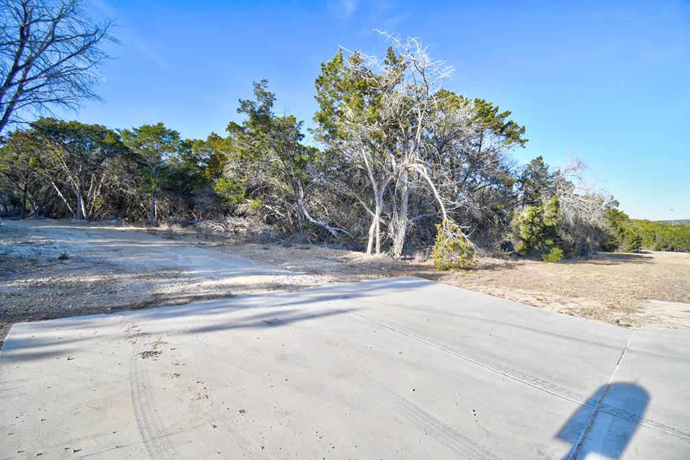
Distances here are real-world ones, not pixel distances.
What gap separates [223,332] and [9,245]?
10137 millimetres

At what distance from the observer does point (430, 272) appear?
8.92 meters

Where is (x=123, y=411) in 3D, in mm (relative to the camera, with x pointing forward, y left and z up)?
(2166, 1601, -1316)

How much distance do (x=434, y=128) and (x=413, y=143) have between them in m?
1.14

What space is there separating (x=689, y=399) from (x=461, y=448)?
7.66 feet

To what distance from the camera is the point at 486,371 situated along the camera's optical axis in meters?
3.04

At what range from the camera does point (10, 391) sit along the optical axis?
2.34 metres

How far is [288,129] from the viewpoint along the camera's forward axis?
44.1 feet

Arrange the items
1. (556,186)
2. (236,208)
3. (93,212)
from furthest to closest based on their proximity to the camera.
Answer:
(93,212)
(236,208)
(556,186)

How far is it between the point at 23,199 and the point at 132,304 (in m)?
30.7

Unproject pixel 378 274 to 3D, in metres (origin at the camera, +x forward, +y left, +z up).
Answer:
(8.17, -0.91, -1.21)

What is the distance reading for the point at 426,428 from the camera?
2.19 m

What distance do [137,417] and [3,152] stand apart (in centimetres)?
2261

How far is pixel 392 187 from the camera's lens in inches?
483

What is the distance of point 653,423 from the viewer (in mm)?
2312

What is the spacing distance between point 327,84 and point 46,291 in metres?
10.8

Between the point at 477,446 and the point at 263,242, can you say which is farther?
the point at 263,242

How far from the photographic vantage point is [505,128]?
15.5 meters

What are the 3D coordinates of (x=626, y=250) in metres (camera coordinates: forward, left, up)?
(19.55, -18.41, -1.32)

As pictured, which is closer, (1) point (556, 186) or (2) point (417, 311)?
(2) point (417, 311)

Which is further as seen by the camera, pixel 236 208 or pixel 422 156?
pixel 236 208

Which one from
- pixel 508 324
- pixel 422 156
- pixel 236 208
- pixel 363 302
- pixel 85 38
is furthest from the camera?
pixel 236 208

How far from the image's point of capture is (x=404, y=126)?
35.4ft
